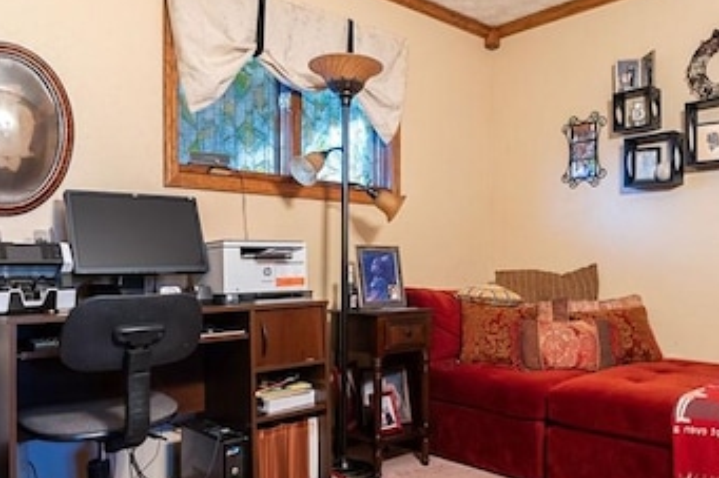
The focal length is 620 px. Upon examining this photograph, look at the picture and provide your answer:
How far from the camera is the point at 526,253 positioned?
4192 mm

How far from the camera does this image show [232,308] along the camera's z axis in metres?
2.44

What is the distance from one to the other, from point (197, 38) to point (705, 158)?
8.85 feet

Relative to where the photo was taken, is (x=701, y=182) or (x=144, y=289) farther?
(x=701, y=182)

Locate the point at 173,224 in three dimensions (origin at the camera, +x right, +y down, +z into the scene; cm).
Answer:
(-76, -6, 261)

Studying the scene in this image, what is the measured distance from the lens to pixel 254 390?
2.48 metres

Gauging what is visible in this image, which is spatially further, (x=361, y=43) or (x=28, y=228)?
(x=361, y=43)

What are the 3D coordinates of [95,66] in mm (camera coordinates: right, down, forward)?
(-1095, -721, 2676)

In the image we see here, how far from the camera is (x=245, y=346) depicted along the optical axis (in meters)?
2.52

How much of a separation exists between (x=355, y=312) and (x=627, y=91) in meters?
2.10

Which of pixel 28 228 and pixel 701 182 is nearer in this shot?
pixel 28 228

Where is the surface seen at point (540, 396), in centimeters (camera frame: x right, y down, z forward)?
(85, 74, 284)

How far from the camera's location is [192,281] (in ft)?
9.00

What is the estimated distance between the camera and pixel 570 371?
3.06 metres

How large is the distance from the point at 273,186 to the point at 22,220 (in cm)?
116

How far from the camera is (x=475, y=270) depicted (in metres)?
4.32

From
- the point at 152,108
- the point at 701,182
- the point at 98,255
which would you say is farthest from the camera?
the point at 701,182

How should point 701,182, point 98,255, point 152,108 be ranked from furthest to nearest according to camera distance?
point 701,182 > point 152,108 > point 98,255

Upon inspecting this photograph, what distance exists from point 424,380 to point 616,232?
5.07ft

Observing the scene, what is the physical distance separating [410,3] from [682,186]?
77.7 inches

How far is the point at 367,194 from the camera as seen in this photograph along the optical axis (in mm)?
3602

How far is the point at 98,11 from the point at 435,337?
2250 mm

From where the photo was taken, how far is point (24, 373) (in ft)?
7.91
